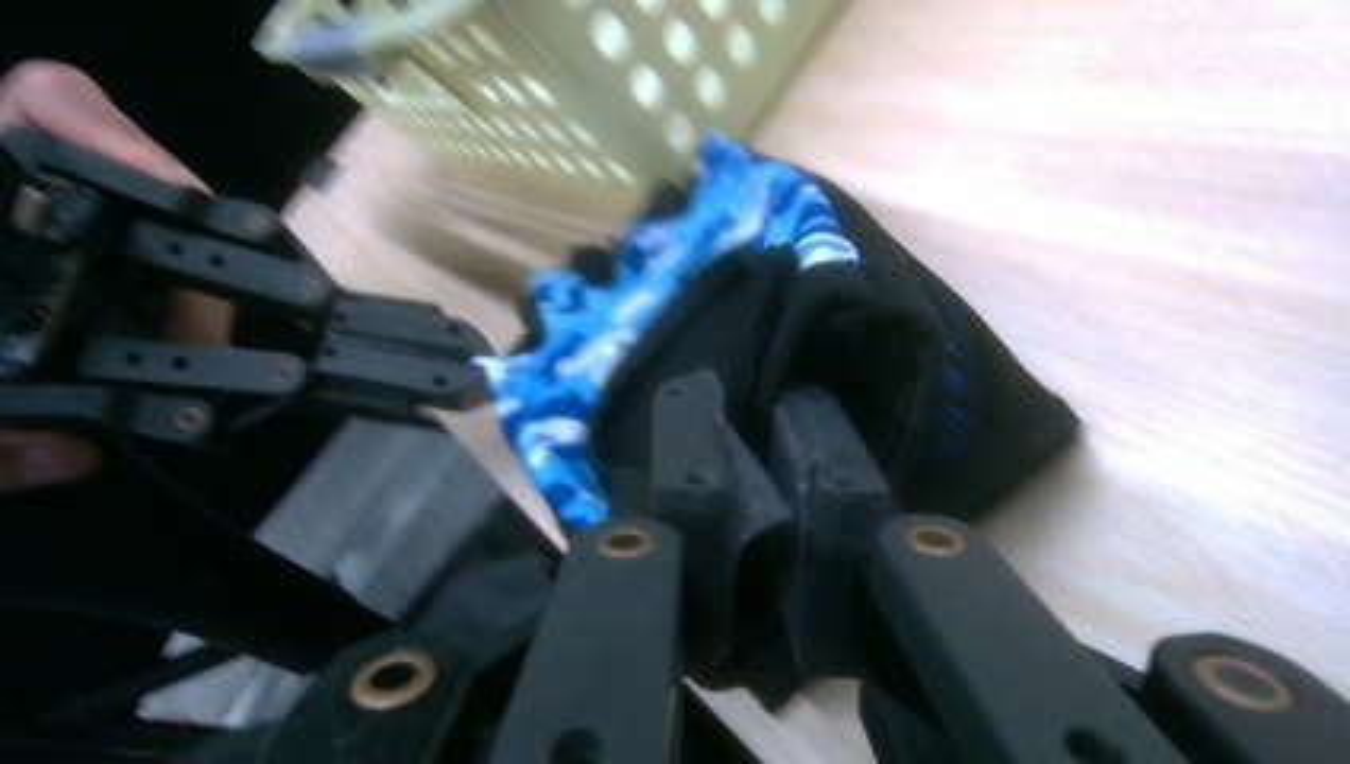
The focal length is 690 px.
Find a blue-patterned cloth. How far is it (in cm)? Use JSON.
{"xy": [756, 208], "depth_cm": 13.7}
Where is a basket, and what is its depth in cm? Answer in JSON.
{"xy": [558, 90], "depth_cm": 16.6}
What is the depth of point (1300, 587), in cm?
9.0
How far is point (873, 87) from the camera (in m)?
0.184
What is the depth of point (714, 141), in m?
0.163
